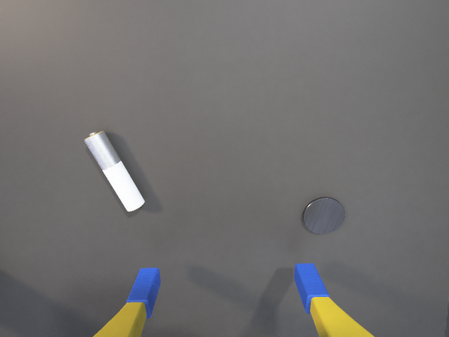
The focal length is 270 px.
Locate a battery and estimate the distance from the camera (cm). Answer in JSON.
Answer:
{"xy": [114, 170], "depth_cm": 13.9}

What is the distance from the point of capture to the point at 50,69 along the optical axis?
0.433 ft

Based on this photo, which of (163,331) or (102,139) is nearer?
(102,139)

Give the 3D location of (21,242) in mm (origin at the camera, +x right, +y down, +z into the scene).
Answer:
(-126, 46, 168)

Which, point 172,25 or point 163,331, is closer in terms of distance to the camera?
point 172,25

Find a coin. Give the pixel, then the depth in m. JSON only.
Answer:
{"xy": [323, 215], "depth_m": 0.154}

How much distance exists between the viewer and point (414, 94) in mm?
132

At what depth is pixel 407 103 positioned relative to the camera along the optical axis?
13.4cm

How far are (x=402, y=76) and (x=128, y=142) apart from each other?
5.51 inches

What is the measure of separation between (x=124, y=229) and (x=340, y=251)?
5.18 inches

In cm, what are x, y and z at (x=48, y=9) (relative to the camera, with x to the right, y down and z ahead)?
(-8.0, -7.2, 12.3)

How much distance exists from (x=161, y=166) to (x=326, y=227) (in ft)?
0.331

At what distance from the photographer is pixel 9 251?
17.0 cm

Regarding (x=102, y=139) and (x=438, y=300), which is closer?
(x=102, y=139)

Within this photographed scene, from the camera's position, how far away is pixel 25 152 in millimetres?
147

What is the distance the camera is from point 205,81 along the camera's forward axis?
132mm

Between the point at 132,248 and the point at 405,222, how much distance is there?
0.163 meters

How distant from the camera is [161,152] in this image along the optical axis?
0.145 meters

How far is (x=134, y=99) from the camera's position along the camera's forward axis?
5.36 inches
